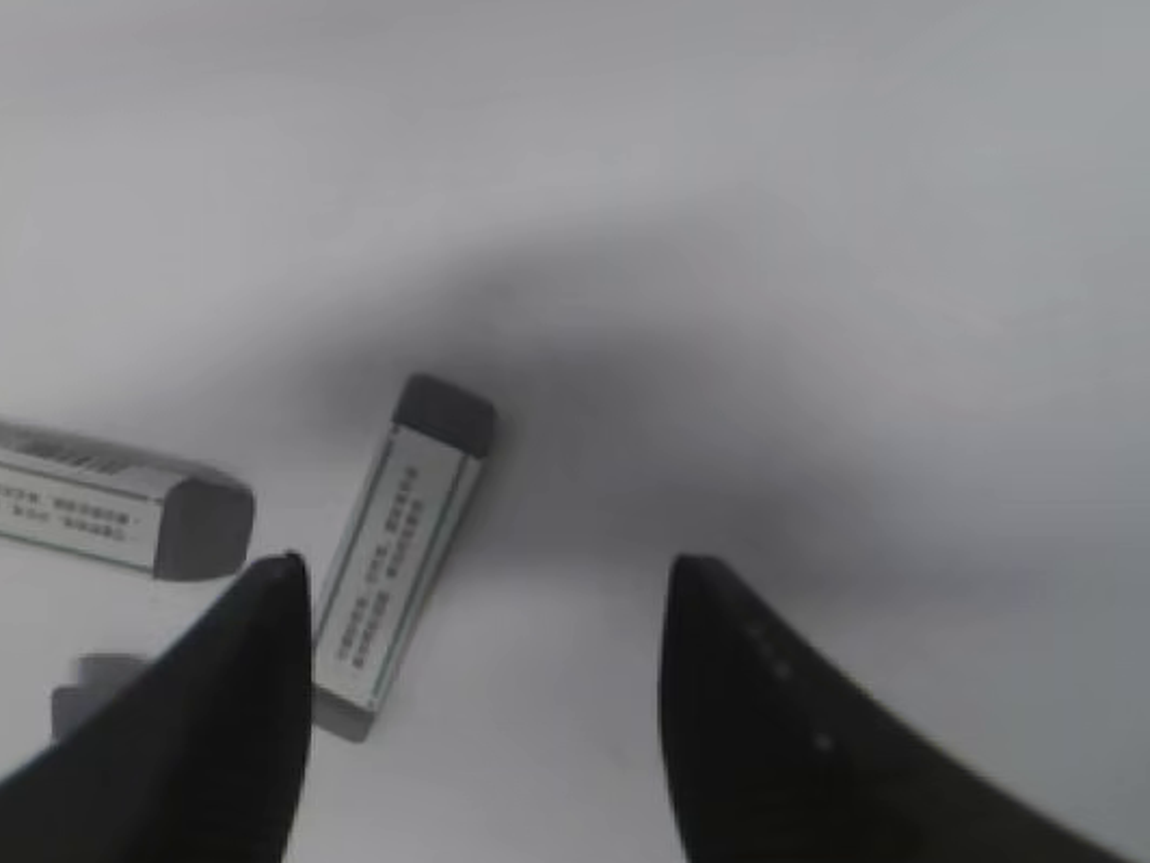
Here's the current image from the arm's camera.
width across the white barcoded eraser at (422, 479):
1.6 cm.
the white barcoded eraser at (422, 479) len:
6.1 cm.
